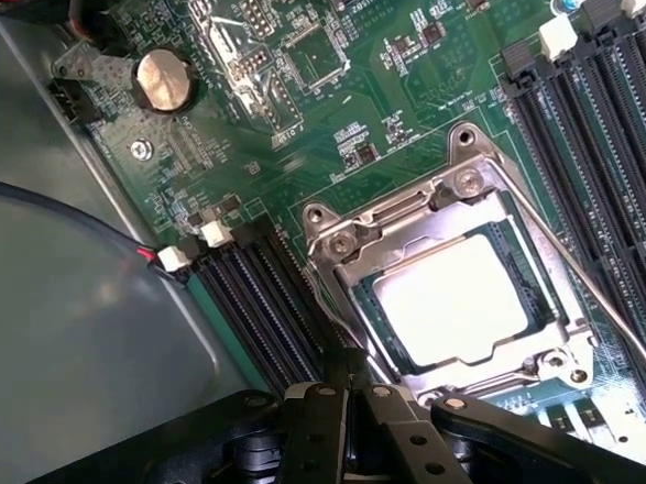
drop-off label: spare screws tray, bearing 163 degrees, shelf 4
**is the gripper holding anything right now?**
no, the black gripper doesn't seem to be holding anything.

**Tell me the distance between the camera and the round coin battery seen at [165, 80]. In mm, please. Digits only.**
147

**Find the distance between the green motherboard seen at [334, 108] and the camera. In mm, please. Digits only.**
145

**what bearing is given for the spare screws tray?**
163 degrees

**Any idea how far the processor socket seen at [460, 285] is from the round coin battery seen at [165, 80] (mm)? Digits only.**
123

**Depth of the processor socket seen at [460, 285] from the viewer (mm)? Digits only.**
147

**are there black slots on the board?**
yes, there are rows of long black slots on the board.

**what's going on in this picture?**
a black gripper is poised over a green circuit board with a shiny processor in a metal frame, black memory slots and a round battery, set in a grey metal case.

